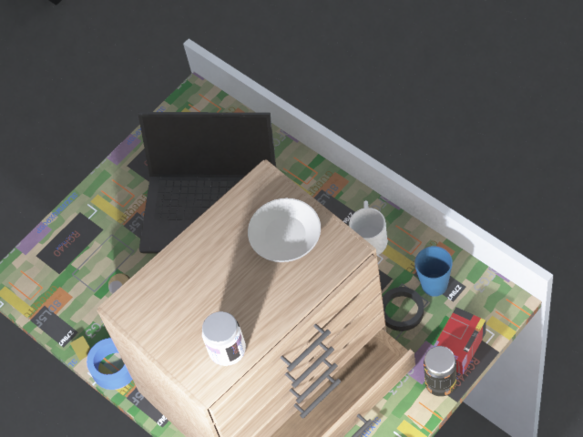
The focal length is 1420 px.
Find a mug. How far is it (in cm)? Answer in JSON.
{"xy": [370, 227], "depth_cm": 334.4}
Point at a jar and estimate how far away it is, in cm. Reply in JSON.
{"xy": [223, 338], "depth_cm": 267.1}
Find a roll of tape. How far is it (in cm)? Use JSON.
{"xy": [95, 361], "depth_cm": 321.6}
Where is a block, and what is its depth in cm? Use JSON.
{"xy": [80, 348], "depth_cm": 323.5}
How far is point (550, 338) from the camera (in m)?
4.155
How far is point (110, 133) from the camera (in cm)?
470.1
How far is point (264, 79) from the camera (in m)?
4.741
